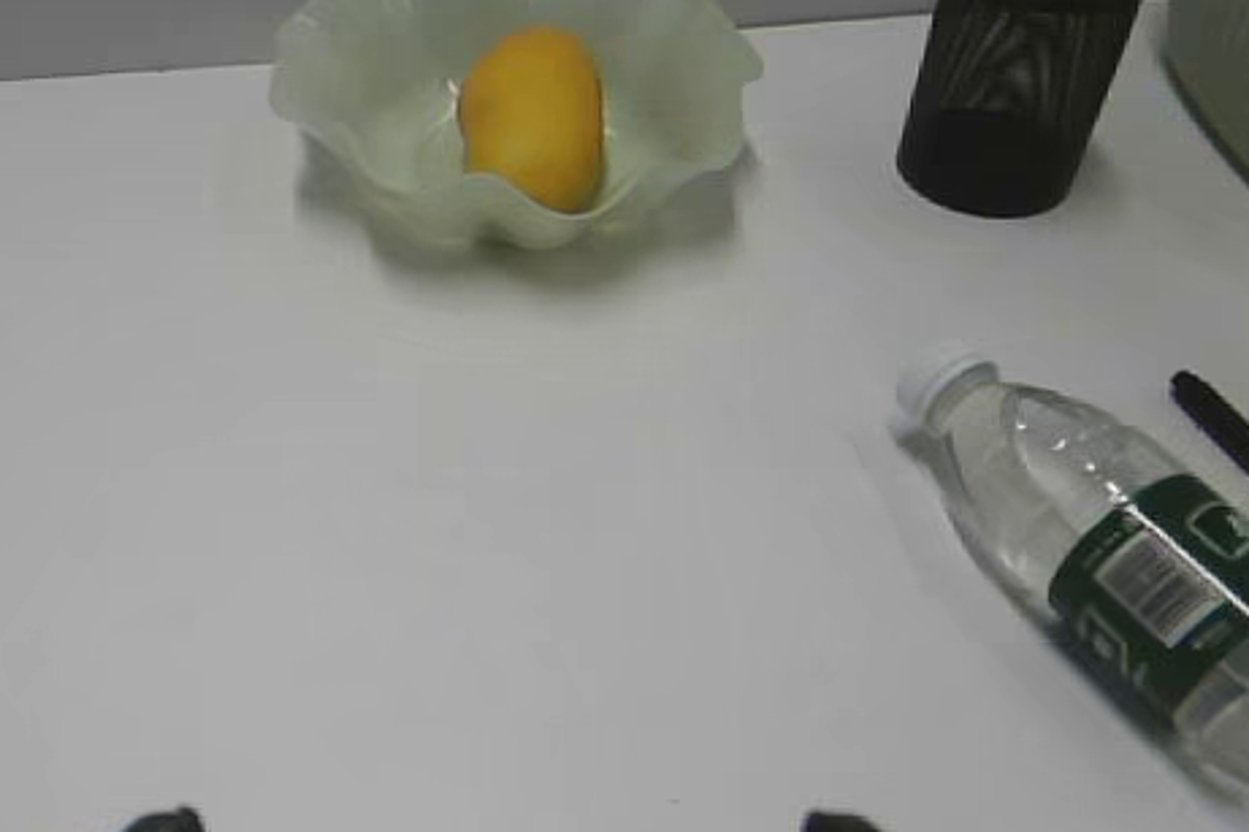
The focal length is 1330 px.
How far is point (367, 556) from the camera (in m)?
0.457
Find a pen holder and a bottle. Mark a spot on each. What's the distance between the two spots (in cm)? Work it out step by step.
Pen holder: at (1022, 82), depth ≈ 55.3 cm
Bottle: at (1125, 567), depth ≈ 40.0 cm
Gap in the image plane ≈ 20.0 cm
Depth gap = 55.3 − 40.0 = 15.3 cm
Straight-line distance = √(gap in the image plane² + depth gap²) = √(20.0² + 15.3²) = 25.2 cm
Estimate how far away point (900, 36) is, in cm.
69.9
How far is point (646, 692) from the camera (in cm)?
42.1
